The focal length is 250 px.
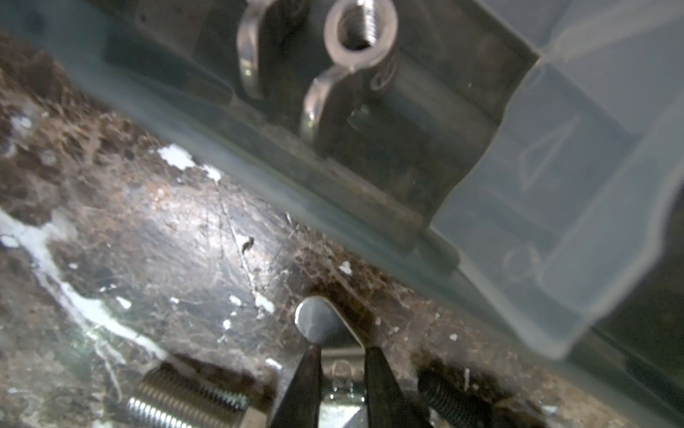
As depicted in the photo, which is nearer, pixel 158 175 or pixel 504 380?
pixel 158 175

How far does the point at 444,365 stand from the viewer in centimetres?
10.5

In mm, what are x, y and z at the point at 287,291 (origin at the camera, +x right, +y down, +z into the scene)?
(-21, 27, 96)

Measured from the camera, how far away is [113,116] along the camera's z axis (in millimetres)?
82

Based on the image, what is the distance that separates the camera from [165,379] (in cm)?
9.5

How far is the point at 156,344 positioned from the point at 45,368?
4.7 cm

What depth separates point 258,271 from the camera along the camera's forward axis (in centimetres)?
9.4

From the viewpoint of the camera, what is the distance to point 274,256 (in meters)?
0.09

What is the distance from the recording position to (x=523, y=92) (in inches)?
2.97

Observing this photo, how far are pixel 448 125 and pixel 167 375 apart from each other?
13.1 cm

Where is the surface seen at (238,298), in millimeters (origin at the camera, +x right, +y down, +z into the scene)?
(-39, 30, 97)

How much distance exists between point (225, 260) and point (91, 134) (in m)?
0.06

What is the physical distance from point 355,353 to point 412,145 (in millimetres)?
70

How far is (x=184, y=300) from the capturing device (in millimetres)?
96

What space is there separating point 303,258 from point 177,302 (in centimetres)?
5.1

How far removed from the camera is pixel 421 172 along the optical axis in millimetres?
85

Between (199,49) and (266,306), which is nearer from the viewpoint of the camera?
(199,49)

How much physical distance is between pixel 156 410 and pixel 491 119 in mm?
148

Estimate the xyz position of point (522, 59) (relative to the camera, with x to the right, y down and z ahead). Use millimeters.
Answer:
(55, -43, 77)

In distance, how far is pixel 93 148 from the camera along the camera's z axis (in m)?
0.08

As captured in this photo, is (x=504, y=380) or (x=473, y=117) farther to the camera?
(x=504, y=380)
